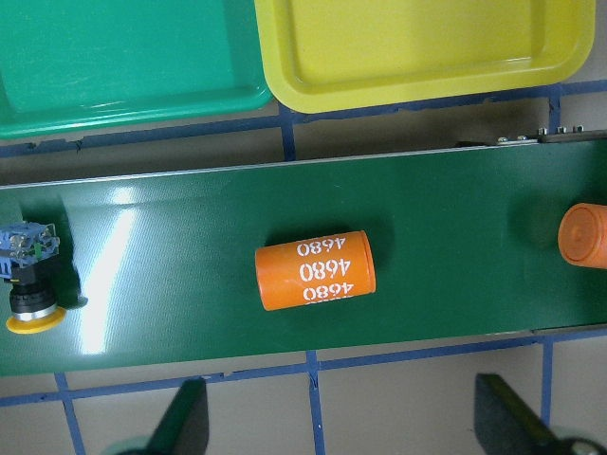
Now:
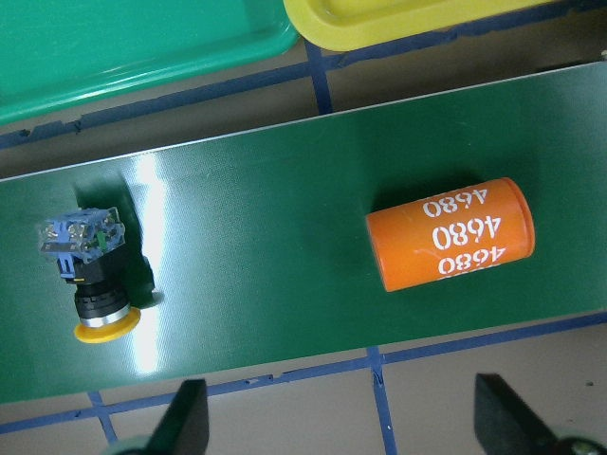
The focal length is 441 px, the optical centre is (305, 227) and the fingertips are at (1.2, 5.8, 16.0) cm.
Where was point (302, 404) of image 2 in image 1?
[246, 400]
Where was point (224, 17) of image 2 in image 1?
[213, 73]
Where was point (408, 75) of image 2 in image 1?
[356, 135]
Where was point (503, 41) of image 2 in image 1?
[432, 117]
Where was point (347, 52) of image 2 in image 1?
[309, 114]
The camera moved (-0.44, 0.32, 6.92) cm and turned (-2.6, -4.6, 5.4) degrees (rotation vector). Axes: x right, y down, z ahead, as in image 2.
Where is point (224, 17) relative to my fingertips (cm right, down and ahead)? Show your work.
Match in image 1: (213, 73)
Lens distortion: small
Corrected for the turn = (213, 73) rotated by (2.6, 4.6, -5.4) degrees = (233, 60)
Parallax in y = 60 - 17 = 43 px
Pixels from centre = 60 - 227 = -167 px
Depth = (focal length · move down - pixels from centre · move ahead) / parallax = (441 · 0.32 - (-167) · 6.92) / 43 = (141.12 - (-1155.64)) / 43 = 1296.76 / 43 = 30.2 cm
Right of the camera = (x - centre x) · depth / focal length = (224 - 305) · 30.2 / 441 = -5.5 cm
Down from the camera = (y - centre y) · depth / focal length = (17 - 227) · 30.2 / 441 = -14.4 cm
Offset = (right, down, depth) - fingertips = (-5.5, -14.4, 30.2) - (1.2, 5.8, 16.0) = (-6.7, -20.2, 14.2) cm
Between the fingers? no
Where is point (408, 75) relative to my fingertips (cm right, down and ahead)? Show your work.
Match in image 1: (356, 135)
Lens distortion: small
Corrected for the turn = (356, 135) rotated by (2.6, 4.6, -5.4) degrees = (383, 106)
Parallax in y = 106 - 75 = 31 px
Pixels from centre = 106 - 227 = -121 px
Depth = (focal length · move down - pixels from centre · move ahead) / parallax = (441 · 0.32 - (-121) · 6.92) / 31 = (141.12 - (-837.32)) / 31 = 978.44 / 31 = 31.6 cm
Right of the camera = (x - centre x) · depth / focal length = (408 - 305) · 31.6 / 441 = 7.4 cm
Down from the camera = (y - centre y) · depth / focal length = (75 - 227) · 31.6 / 441 = -10.9 cm
Offset = (right, down, depth) - fingertips = (7.4, -10.9, 31.6) - (1.2, 5.8, 16.0) = (6.2, -16.7, 15.6) cm
Between the fingers? no
